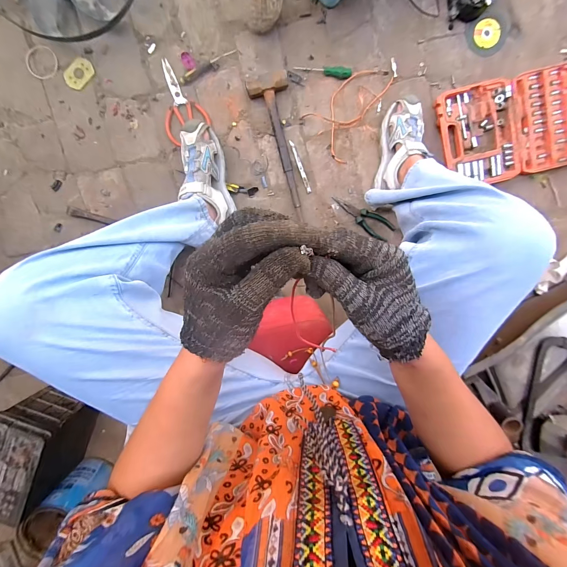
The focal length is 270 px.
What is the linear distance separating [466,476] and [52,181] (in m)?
0.977

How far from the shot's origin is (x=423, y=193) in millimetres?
475

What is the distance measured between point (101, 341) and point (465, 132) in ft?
2.949

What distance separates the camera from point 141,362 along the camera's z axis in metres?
0.369

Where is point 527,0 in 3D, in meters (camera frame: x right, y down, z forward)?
(0.614, -0.711, 0.689)

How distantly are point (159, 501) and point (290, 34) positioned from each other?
92.0 centimetres

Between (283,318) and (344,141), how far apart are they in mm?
493

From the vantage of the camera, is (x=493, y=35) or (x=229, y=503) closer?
(x=229, y=503)

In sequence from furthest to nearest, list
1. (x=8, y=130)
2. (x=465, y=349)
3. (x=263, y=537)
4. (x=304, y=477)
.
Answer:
(x=8, y=130) > (x=465, y=349) > (x=304, y=477) > (x=263, y=537)

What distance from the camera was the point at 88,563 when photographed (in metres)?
0.196

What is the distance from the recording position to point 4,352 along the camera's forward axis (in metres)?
0.309

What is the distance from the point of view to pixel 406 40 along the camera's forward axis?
27.04 inches

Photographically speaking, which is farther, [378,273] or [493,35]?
[493,35]

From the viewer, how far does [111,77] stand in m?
0.653

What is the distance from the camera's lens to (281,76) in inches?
25.80

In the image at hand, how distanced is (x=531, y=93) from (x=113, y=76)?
103.6cm

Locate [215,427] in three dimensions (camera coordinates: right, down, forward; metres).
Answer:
(-0.092, 0.195, 0.372)

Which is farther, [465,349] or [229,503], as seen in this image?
[465,349]

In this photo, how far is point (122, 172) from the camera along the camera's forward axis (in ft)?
2.280

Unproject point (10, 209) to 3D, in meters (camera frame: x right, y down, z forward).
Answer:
(-0.681, -0.186, 0.685)

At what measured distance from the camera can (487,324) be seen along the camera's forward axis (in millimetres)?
336

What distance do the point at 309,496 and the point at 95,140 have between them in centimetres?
84.6

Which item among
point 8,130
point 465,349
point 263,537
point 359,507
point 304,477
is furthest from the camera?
point 8,130
